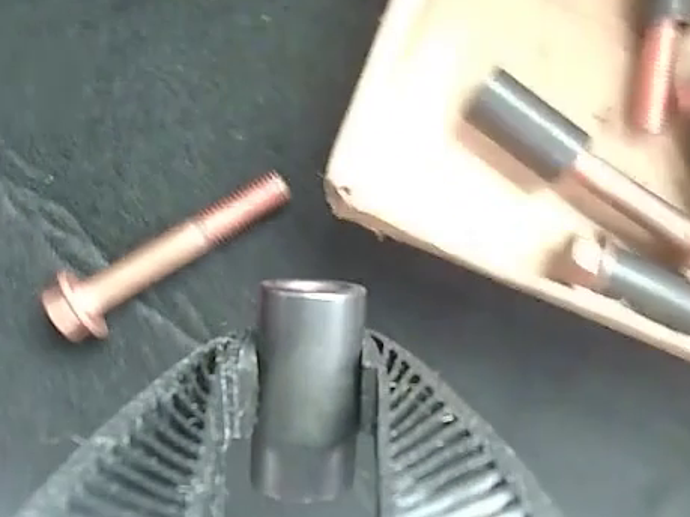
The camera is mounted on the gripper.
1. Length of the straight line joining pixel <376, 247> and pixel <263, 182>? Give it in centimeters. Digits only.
3.8
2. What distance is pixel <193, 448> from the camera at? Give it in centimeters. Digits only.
10.0
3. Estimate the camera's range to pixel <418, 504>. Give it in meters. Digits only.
0.091
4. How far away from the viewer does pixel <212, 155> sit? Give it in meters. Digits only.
0.199
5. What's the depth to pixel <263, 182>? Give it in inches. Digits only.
7.6
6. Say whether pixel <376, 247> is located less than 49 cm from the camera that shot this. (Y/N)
Y
